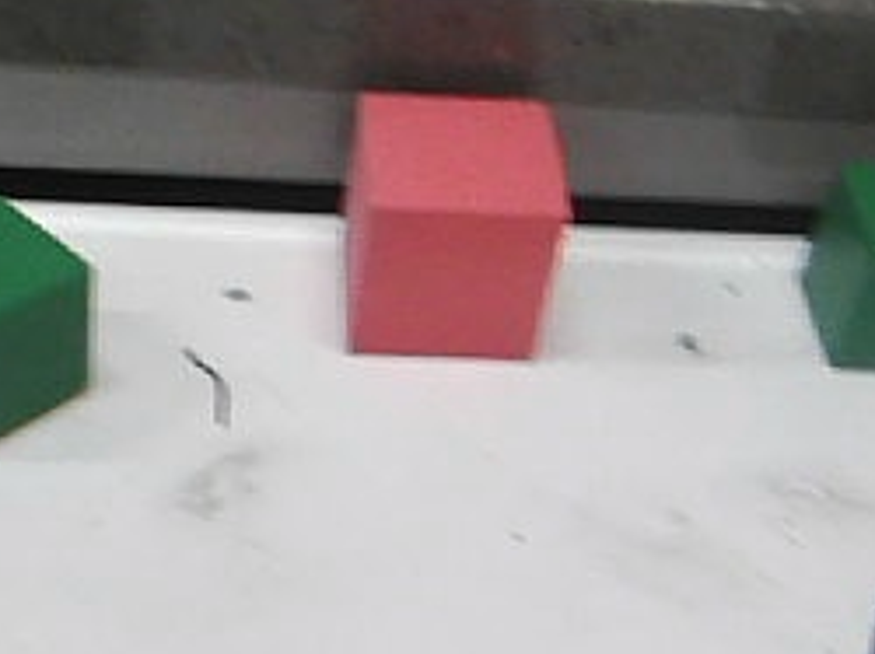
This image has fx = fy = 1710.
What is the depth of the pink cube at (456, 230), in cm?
53.0
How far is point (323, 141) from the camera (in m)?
0.567
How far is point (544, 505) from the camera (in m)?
0.487
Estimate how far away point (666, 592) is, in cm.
46.5
